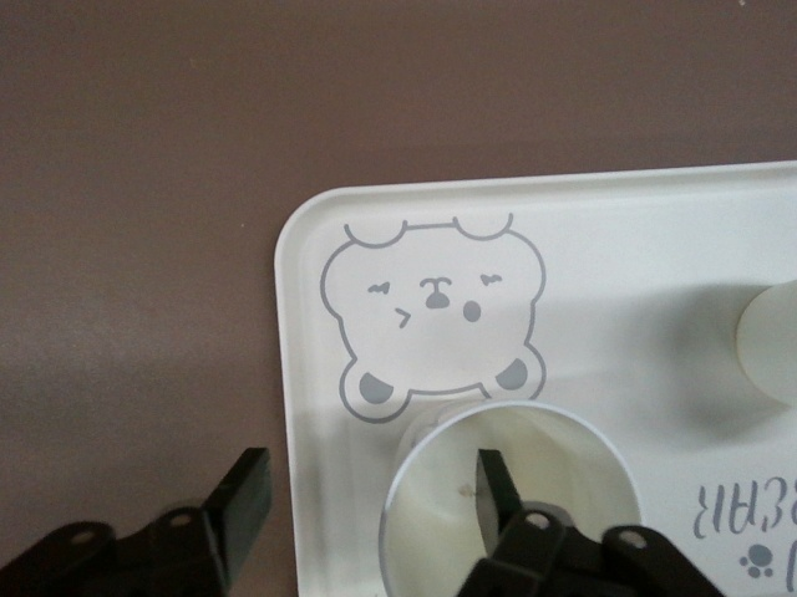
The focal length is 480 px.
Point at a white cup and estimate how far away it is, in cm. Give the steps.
Location: (767, 323)
Edge pixels: (766, 290), (766, 393)
Span in pixels = 393 - 290 = 103 px
True span ≈ 4.7 cm
Distance from the camera = focal length · true span / span in pixels = 480 · 4.7 / 103 = 21.9 cm
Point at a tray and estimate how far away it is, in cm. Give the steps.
Location: (610, 285)
Edge pixels: (284, 380), (745, 378)
Span in pixels = √((745 - 284)² + (380 - 378)²) = 461 px
True span ≈ 21.5 cm
Distance from the camera = focal length · true span / span in pixels = 480 · 21.5 / 461 = 22.4 cm
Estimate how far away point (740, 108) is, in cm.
24.1
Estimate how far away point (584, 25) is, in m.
0.24
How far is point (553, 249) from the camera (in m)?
0.23
